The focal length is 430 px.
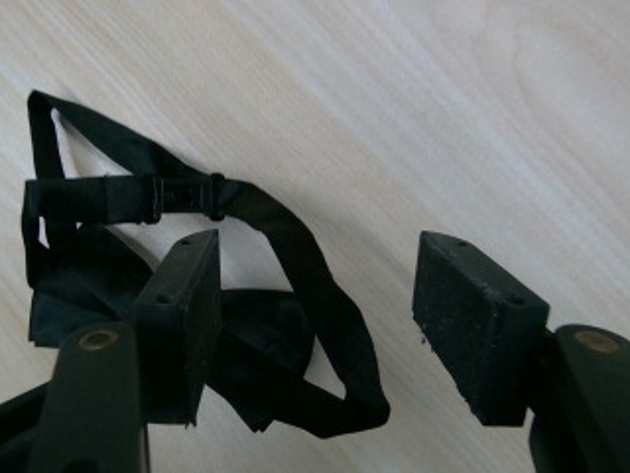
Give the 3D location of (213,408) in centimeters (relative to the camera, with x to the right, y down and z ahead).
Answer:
(-3.7, 6.3, 15.4)

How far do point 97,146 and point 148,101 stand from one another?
1.03 inches

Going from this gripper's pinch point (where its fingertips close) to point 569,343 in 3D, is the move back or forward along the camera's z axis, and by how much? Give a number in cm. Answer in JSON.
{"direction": "back", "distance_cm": 4.3}

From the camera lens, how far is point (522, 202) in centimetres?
15.4

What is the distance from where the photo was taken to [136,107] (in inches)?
6.26

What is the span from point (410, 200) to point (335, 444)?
9.1 centimetres

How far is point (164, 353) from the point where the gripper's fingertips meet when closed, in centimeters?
5.2

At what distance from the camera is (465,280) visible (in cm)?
8.2

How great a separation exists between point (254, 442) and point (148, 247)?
0.082 m

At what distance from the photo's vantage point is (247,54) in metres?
0.159

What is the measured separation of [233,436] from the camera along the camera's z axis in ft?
0.505

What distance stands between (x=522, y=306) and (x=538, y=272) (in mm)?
93

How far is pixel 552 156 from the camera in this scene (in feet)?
0.507

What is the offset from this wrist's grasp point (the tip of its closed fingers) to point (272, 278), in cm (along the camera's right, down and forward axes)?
(-1.5, 0.9, 4.2)

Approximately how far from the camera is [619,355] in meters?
0.068

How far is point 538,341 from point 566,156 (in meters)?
0.105

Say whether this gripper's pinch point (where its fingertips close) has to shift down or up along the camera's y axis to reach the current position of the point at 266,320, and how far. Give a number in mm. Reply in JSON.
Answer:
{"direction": "down", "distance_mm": 23}

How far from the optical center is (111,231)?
158mm

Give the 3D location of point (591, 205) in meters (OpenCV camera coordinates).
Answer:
(0.094, -0.010, 0.154)

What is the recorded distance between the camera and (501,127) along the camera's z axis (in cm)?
15.5

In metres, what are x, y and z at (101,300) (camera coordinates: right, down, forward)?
(-0.076, 0.023, 0.145)

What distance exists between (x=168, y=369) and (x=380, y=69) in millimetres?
129
